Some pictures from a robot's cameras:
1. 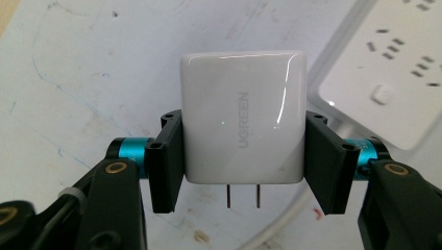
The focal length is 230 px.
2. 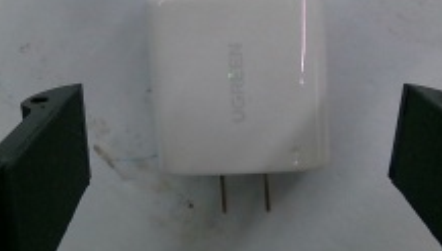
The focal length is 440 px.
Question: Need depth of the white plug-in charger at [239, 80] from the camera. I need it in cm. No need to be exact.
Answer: 12 cm

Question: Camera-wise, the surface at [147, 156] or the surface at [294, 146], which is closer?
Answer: the surface at [294, 146]

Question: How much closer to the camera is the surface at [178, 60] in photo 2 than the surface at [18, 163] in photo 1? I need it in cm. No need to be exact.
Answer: 11 cm

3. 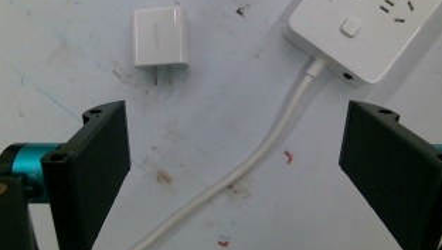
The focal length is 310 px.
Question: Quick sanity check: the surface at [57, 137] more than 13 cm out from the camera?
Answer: yes

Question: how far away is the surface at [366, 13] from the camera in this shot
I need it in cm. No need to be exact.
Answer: 24 cm

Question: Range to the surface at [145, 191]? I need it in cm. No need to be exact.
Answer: 28 cm

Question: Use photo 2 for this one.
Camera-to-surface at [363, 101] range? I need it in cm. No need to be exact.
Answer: 14 cm

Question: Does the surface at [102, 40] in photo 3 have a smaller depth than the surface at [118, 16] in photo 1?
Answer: no

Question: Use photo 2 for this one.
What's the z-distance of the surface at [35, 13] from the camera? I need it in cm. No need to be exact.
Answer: 14 cm

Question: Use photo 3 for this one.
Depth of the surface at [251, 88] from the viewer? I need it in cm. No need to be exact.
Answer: 27 cm

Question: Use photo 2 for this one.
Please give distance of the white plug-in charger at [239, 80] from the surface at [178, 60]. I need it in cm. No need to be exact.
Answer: 2 cm

